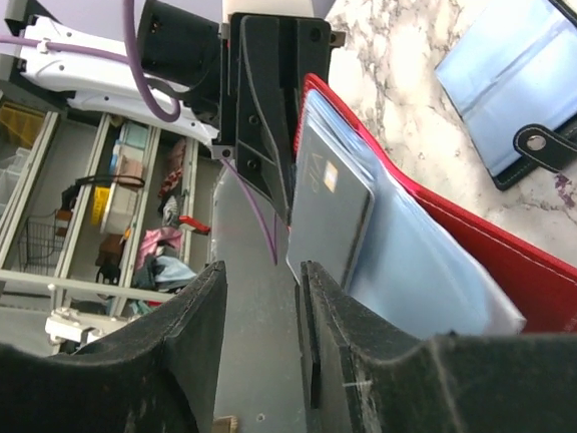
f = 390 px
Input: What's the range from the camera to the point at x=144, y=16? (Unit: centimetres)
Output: 28.6 centimeters
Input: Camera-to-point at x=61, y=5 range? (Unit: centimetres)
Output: 67.6 centimeters
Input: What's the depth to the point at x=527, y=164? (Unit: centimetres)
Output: 28.0 centimeters
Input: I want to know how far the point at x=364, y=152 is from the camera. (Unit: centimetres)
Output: 14.7 centimeters
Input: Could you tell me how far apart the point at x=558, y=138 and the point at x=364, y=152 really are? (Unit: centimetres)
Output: 16.5 centimeters
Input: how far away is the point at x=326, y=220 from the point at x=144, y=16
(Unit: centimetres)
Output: 22.5 centimeters
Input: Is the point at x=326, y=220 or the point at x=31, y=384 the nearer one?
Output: the point at x=31, y=384
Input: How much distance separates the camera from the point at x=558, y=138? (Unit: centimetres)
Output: 23.9 centimeters
